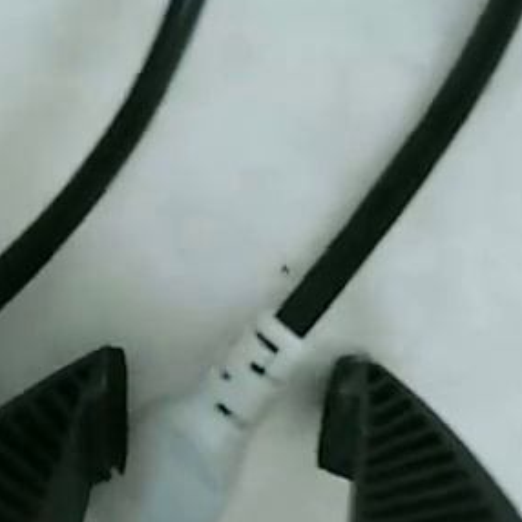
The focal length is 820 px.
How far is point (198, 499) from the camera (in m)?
0.12
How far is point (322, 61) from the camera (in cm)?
10.1
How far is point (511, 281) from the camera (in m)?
0.11
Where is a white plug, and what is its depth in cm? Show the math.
Pixel: (163, 506)
Opposite edges: (140, 414), (241, 464)
Apparent size = sqrt((241 - 140)^2 + (464 - 414)^2) = 113 px
Physical size ≈ 1.7 cm
Depth = focal length * physical size / apparent size = 820 * 1.7 / 113 = 12.3 cm
